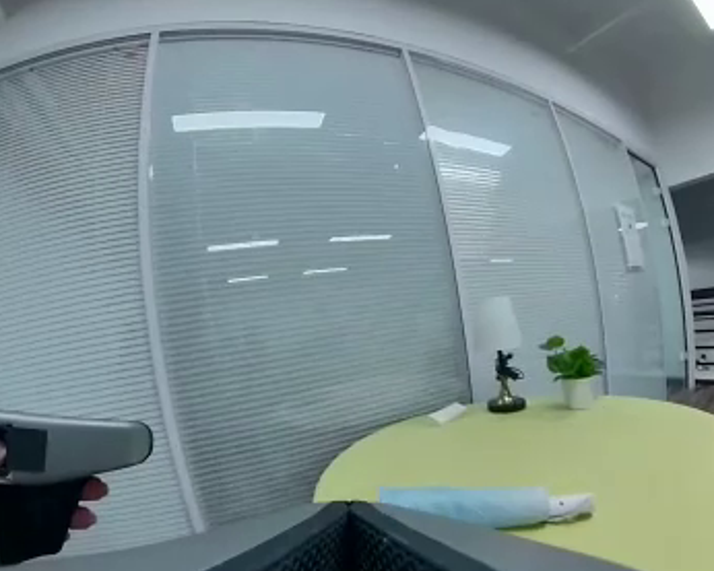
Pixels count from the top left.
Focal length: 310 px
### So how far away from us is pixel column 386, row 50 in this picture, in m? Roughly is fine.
Estimated at 1.38 meters.

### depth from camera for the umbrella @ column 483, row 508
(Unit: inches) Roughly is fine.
The camera is 14 inches from the umbrella @ column 483, row 508.

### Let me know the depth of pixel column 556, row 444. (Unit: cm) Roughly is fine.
60 centimeters, roughly.

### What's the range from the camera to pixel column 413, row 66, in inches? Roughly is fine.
The depth is 56 inches.

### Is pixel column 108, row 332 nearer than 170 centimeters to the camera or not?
yes

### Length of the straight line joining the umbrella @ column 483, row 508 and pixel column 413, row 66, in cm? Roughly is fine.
Looks like 176 centimeters.

